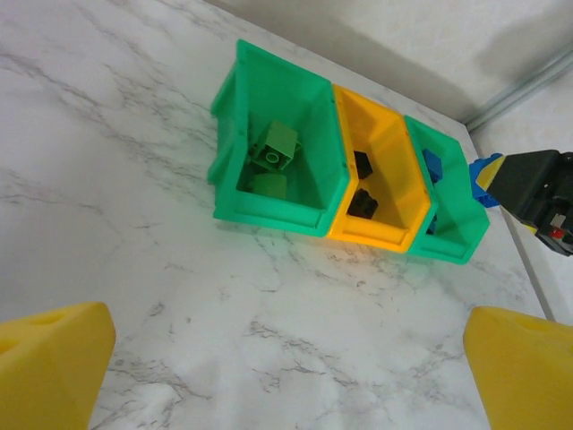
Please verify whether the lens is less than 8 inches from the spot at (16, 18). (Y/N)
N
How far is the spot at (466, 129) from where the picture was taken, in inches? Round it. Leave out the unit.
31
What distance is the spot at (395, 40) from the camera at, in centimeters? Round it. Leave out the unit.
61
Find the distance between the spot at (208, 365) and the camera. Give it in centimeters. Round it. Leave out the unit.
28
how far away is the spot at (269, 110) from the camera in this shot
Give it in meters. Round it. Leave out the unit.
0.42
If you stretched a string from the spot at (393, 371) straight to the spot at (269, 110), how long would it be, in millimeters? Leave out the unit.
323
